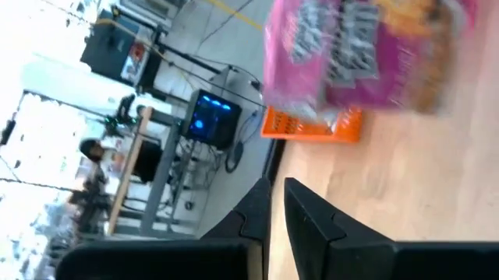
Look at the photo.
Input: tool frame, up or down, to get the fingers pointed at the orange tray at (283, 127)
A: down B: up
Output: A: down
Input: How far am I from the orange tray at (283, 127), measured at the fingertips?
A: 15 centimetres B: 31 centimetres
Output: B: 31 centimetres
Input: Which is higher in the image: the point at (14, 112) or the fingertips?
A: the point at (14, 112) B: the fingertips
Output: A: the point at (14, 112)
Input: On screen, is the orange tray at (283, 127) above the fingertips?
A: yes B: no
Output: A: yes
